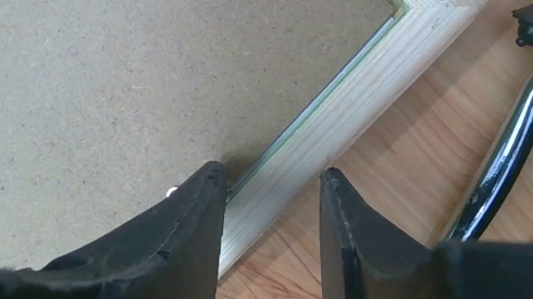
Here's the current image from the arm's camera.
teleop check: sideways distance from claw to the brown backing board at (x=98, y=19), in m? 0.054 m left, roughly.
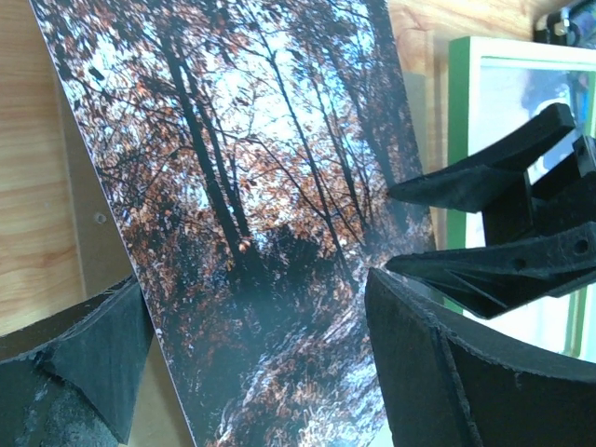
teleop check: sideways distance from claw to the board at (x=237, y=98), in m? 0.014 m left, roughly.
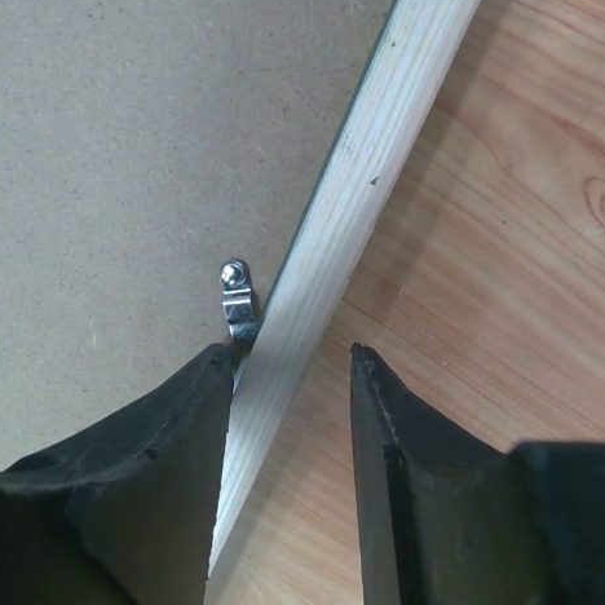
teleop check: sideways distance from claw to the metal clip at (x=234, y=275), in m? 0.013 m left, roughly.
